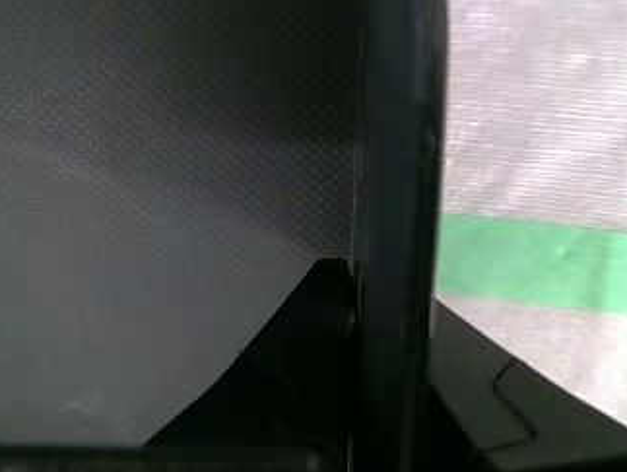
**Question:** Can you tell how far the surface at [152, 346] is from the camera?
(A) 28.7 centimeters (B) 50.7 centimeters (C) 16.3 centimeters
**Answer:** (C) 16.3 centimeters

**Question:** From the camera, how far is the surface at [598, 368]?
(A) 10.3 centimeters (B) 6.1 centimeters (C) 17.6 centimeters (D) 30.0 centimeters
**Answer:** (C) 17.6 centimeters

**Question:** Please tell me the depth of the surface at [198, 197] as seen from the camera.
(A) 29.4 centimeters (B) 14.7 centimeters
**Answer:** (B) 14.7 centimeters

